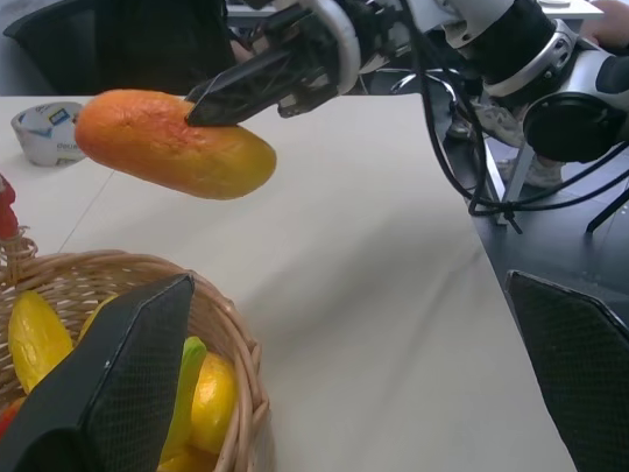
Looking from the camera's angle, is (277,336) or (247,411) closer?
(247,411)

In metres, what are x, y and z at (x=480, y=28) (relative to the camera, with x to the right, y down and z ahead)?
(0.107, -0.135, 0.304)

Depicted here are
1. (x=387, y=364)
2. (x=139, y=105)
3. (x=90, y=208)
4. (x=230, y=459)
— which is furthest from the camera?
(x=90, y=208)

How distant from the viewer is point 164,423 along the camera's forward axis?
79 mm

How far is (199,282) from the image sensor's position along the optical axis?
26.9 cm

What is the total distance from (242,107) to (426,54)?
0.126 meters

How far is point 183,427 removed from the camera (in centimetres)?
21.3

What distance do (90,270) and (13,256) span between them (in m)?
0.041

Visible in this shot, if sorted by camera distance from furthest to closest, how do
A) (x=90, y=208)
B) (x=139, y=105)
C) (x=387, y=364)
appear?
(x=90, y=208), (x=387, y=364), (x=139, y=105)

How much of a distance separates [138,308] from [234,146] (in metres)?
0.168

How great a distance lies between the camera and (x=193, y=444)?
8.73 inches

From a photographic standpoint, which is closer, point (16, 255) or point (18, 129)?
point (16, 255)

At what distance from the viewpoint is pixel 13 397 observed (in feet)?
0.868

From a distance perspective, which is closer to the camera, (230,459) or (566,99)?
(230,459)

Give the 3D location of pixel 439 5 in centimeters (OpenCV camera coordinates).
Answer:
(7.7, -14.2, 28.8)

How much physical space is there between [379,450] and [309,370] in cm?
7.0

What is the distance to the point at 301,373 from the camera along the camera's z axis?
310 millimetres

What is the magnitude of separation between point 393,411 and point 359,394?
0.024 meters

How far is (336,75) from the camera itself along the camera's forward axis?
0.259m

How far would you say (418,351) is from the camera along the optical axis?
0.327m

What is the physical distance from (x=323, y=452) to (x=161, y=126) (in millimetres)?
203

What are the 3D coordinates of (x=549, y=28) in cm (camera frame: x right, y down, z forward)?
(15.6, -13.9, 31.3)

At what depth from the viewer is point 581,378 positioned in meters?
0.075
